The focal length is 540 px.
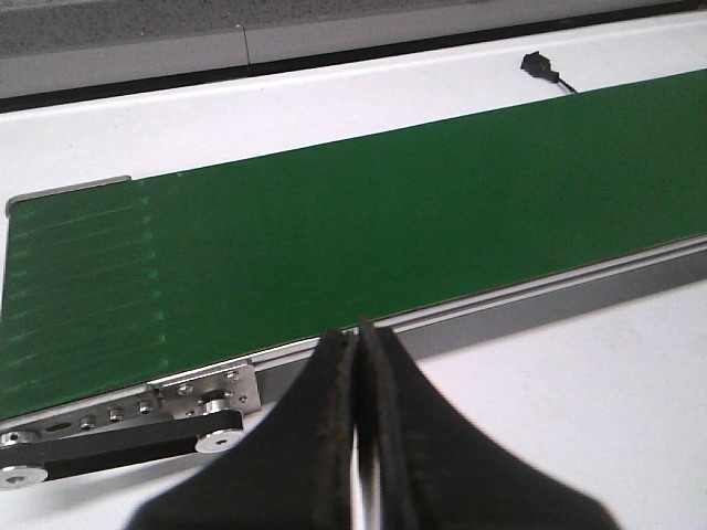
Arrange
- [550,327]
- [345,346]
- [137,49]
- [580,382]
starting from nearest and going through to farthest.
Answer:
[345,346], [580,382], [550,327], [137,49]

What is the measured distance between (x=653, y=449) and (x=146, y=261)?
332mm

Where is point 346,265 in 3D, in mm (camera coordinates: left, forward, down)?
(5, 331, 15)

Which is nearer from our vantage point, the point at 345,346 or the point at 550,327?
the point at 345,346

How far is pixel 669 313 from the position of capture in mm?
397

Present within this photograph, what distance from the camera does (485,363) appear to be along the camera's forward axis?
36.8 cm

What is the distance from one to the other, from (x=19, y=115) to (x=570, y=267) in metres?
0.492

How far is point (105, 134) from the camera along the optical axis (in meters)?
0.493

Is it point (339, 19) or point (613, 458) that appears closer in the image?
point (613, 458)

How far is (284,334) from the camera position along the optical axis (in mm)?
303

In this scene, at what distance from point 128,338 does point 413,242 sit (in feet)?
0.575

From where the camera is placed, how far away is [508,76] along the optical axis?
0.562m

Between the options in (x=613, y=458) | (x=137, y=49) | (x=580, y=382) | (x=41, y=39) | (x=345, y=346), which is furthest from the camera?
(x=137, y=49)

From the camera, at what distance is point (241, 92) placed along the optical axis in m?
0.534

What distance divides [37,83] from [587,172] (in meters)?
0.481

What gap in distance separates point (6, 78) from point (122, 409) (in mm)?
367

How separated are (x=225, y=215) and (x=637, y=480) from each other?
0.985ft

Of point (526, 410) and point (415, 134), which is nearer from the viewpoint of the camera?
point (526, 410)

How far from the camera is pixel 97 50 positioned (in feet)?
1.607

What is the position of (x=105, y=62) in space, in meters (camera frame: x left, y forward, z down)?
(0.230, 0.505, -0.165)

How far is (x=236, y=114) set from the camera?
1.689 feet

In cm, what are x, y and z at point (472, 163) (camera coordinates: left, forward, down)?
(-8.4, 38.6, -5.5)

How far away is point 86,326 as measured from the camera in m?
0.303
